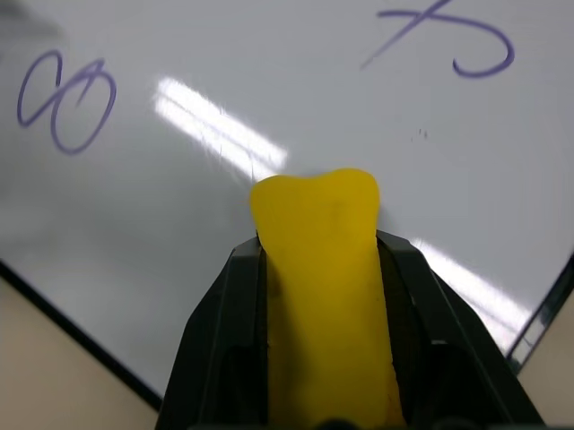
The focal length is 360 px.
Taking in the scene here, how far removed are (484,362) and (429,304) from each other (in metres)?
0.013

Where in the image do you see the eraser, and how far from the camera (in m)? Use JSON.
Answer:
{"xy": [319, 269], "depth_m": 0.088}

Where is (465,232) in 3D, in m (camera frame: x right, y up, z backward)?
(0.055, -0.005, -0.106)

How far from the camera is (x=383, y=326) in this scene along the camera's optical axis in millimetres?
82

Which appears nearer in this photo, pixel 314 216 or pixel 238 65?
pixel 314 216

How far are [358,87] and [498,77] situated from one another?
0.045 m

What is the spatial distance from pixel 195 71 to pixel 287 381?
11.5 centimetres

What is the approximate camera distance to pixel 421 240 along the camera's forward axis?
0.109 meters

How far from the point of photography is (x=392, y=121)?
0.119 meters

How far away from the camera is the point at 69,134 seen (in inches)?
5.86

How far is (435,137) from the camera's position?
0.115 metres

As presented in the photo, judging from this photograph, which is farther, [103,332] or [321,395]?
[103,332]

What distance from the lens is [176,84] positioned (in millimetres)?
139

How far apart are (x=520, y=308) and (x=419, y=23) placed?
0.098 m

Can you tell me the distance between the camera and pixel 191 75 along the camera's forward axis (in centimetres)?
13.7

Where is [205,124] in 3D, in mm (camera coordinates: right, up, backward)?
(-29, 34, -133)

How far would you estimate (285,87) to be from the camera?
0.421ft
